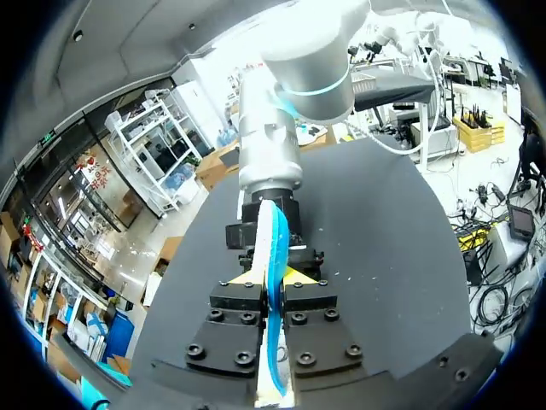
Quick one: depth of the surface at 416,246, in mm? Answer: 210 mm
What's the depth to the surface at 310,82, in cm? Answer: 16.8 cm
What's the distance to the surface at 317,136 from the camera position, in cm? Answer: 113.6 cm
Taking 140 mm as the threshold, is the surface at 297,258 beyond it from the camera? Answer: Yes
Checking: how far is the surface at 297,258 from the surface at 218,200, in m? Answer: 0.448 m
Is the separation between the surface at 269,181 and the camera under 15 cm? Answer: No
